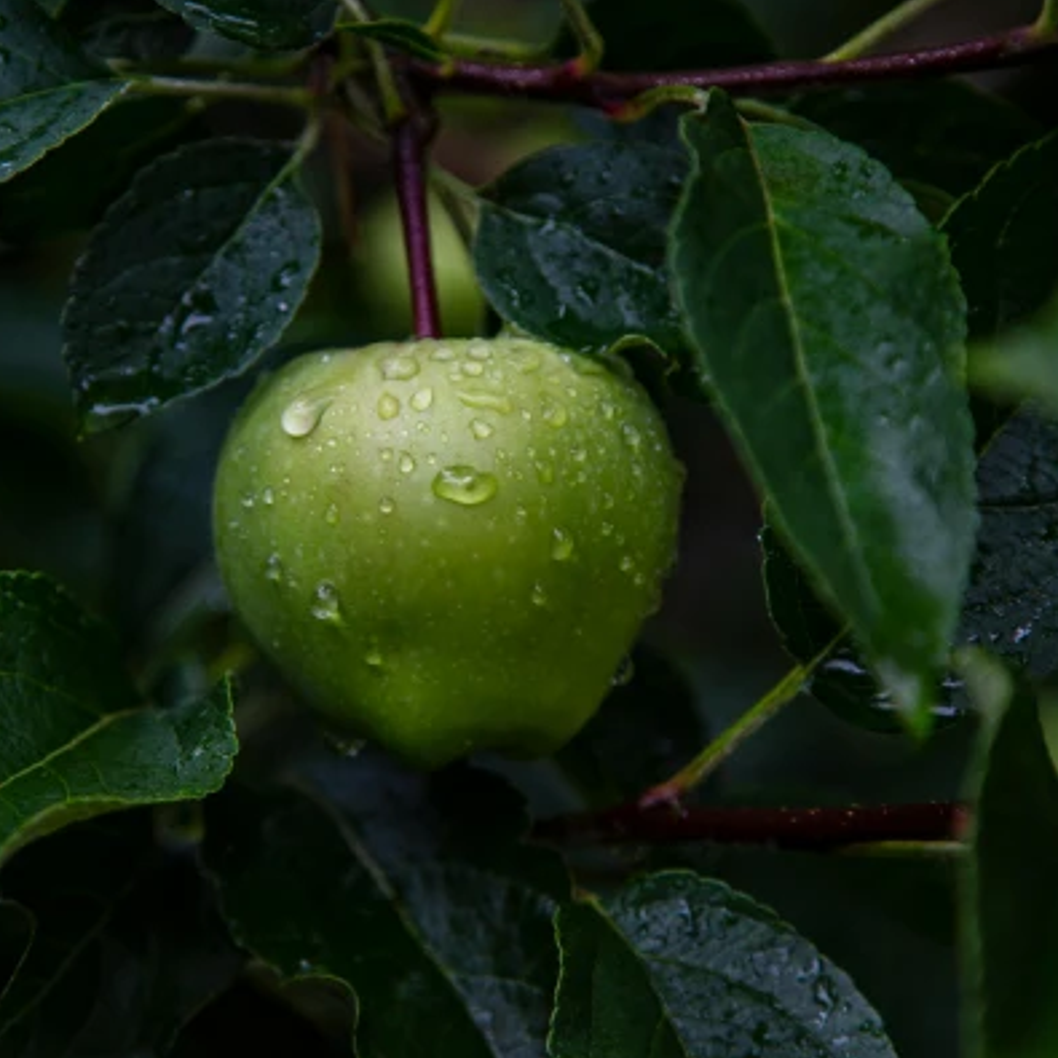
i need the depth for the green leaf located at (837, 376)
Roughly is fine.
about 13 inches
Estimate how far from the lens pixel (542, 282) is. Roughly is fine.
about 16 inches
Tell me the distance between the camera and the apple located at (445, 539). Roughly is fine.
about 15 inches
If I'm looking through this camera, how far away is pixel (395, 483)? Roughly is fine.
about 15 inches
